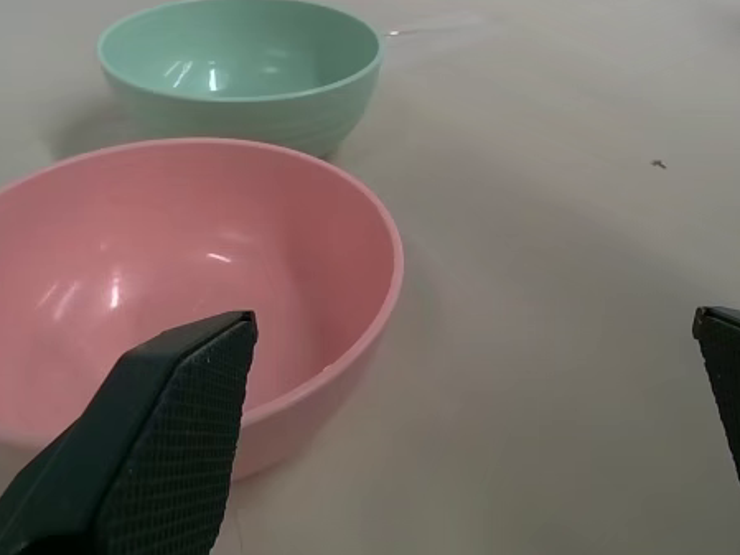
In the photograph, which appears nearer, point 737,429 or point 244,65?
point 737,429

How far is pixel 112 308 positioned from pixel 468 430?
0.412ft

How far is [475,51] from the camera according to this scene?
442 mm

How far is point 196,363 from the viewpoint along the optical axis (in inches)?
3.12

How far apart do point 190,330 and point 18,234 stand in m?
0.15

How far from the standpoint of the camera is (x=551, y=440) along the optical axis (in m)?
0.20

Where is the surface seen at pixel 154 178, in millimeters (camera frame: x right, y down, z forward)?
(-75, -35, 233)

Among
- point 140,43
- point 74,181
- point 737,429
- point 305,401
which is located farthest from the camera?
point 140,43

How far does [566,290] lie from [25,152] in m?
0.26

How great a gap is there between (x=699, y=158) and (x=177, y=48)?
0.28 metres

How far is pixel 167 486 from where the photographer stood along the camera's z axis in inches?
2.79

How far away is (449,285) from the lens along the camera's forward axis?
24.9cm

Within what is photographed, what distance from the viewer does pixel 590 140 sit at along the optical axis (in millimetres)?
352

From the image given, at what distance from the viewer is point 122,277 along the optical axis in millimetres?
232

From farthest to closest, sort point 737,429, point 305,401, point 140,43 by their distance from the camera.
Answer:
point 140,43 → point 305,401 → point 737,429

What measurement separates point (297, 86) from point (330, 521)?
0.809 ft

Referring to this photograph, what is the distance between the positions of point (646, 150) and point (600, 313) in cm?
14.7

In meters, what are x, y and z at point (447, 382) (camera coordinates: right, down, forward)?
(0.026, 0.035, 0.215)

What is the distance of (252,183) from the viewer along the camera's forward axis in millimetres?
236

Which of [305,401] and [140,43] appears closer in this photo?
[305,401]

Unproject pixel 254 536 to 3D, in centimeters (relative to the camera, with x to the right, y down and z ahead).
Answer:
(-3.1, 6.9, 17.6)

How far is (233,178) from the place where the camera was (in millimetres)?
237
